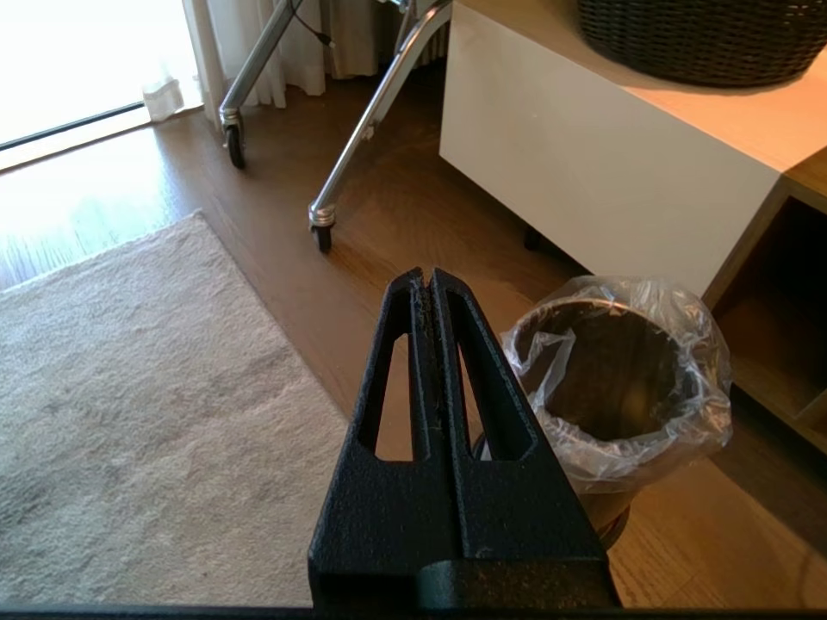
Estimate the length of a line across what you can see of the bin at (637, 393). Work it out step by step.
Physical span: about 23.7 cm
Edges: (577, 277), (677, 468)
Span in the image = sqrt((677 - 577)^2 + (468 - 277)^2) = 216 px
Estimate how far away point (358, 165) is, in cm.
134.0
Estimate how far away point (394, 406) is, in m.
0.868
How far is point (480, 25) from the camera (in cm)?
90.6
